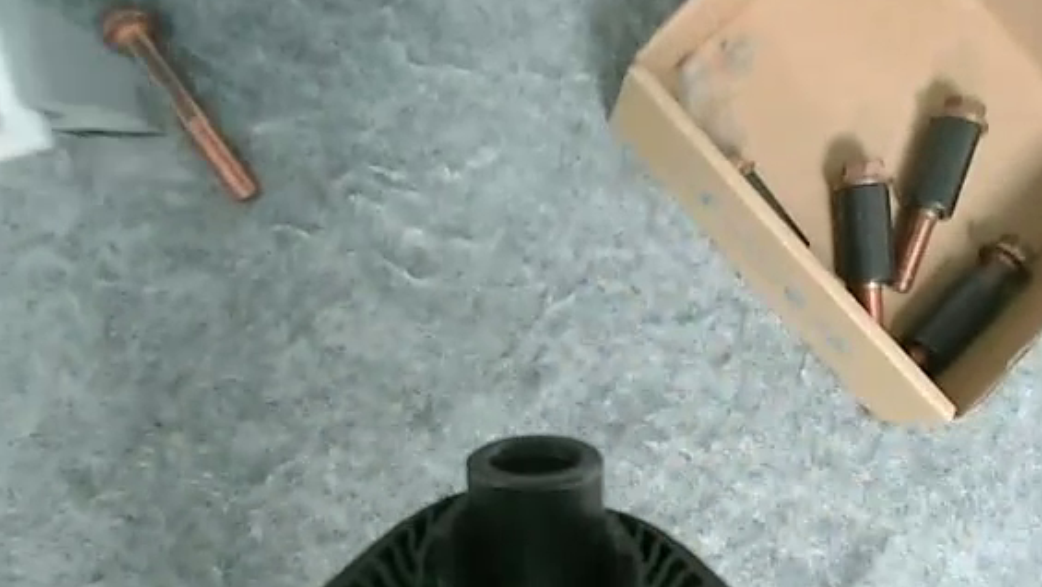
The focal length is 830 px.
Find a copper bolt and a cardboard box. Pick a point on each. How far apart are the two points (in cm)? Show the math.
Copper bolt: pixel (128, 26), depth ≈ 27.9 cm
Cardboard box: pixel (828, 35), depth ≈ 31.9 cm
Difference across the image ≈ 24.6 cm
Depth difference = 31.9 - 27.9 = 4.0 cm
Distance = sqrt(difference across the image^2 + depth difference^2) = sqrt(24.6^2 + 4.0^2) = 24.9 cm
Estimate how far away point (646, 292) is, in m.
0.306
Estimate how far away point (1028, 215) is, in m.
0.325
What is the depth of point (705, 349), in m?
0.307
